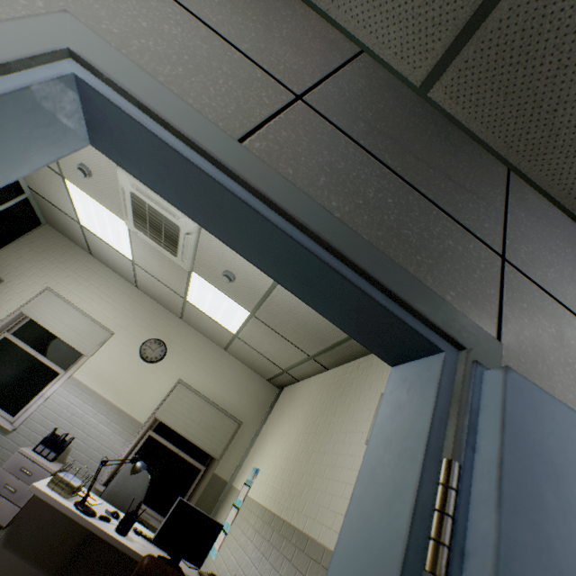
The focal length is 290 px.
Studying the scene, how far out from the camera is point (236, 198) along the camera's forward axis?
69cm

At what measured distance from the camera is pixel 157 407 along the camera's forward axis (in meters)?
4.70

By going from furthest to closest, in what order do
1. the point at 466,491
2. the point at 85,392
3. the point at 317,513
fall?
the point at 85,392, the point at 317,513, the point at 466,491

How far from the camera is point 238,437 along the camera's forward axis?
16.3ft

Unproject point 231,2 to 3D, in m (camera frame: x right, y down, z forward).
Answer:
(-0.22, -1.09, 1.10)

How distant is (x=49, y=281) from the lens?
4.93m

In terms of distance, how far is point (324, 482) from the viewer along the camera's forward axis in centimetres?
239

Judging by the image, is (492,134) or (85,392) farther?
(85,392)

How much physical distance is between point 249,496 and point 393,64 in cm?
433

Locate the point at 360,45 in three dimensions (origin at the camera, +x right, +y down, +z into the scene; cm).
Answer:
(34, -115, 137)

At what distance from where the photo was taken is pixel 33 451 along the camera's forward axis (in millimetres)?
3709

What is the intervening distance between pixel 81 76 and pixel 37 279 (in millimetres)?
5651

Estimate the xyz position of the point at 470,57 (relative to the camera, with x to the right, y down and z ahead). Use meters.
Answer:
(0.77, -0.97, 1.21)

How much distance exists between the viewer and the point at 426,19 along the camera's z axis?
1.20 meters

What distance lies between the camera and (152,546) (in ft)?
8.56

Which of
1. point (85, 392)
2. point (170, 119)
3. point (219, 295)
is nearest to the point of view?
point (170, 119)

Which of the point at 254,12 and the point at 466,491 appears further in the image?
the point at 254,12

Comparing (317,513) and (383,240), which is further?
(317,513)

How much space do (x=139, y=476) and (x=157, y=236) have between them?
10.2 feet

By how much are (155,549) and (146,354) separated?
293 centimetres

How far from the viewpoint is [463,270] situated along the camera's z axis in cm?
92

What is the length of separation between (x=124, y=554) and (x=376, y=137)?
135 inches

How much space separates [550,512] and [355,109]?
49.3 inches
